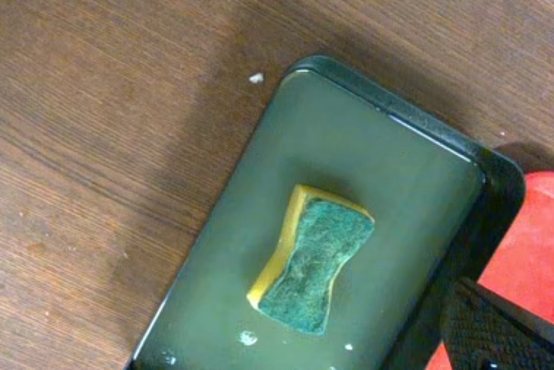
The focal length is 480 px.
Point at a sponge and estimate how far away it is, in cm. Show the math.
Location: (326, 231)
Opposite edges: (283, 323), (338, 197)
Size in the image = √((338 - 283)² + (323 - 197)²) = 137 px
Physical size ≈ 9.6 cm
Distance = focal length · physical size / size in the image = 480 · 9.6 / 137 = 33.6 cm
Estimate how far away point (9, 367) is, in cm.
34.8
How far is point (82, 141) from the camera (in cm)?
33.4
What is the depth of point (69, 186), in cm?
33.7
